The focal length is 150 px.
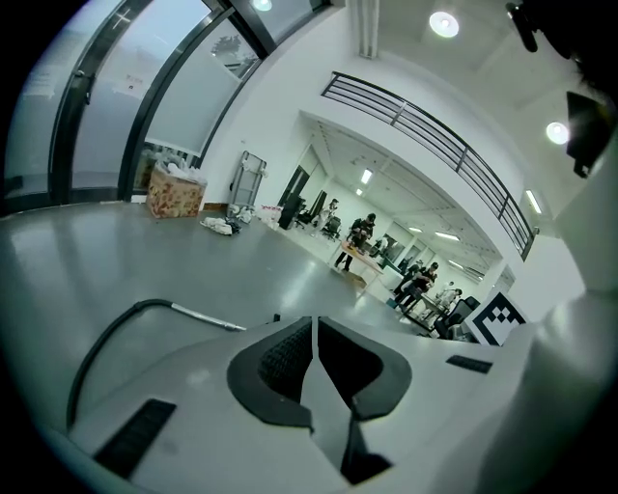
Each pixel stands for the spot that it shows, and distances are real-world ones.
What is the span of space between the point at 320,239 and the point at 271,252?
3700 mm

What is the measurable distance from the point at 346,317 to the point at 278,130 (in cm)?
315.6

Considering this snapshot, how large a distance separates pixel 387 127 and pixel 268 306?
3140 millimetres

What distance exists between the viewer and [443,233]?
355.7cm

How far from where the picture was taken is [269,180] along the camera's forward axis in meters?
2.996

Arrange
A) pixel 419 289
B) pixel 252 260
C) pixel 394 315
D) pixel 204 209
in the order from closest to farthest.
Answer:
pixel 252 260
pixel 204 209
pixel 394 315
pixel 419 289

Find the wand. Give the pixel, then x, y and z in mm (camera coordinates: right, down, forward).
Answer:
[203,315], at (-687, 446, 734)

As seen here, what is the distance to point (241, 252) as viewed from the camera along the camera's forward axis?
1.629 m

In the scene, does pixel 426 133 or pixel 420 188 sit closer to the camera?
pixel 426 133

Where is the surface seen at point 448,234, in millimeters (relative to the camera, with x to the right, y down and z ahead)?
(3888, -284, 3332)

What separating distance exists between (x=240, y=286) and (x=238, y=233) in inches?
42.79

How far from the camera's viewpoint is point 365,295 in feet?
8.022

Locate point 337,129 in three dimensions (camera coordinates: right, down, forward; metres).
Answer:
(0.542, -2.609, 2.791)

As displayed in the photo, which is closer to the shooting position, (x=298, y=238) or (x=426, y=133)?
(x=426, y=133)

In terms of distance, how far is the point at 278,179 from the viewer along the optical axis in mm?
3284

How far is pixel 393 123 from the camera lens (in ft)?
6.683

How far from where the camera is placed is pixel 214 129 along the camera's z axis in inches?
58.12

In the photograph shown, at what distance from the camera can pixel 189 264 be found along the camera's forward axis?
1004mm
